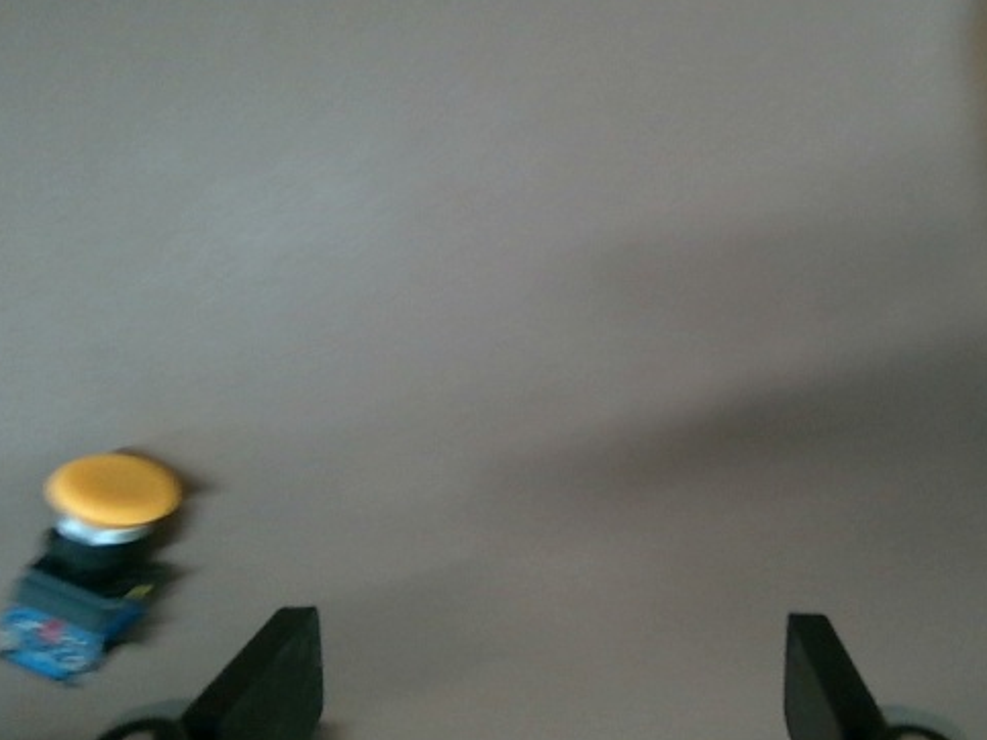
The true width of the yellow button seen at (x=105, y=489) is 1.0 inches.
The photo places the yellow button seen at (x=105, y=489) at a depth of 10.9 inches.
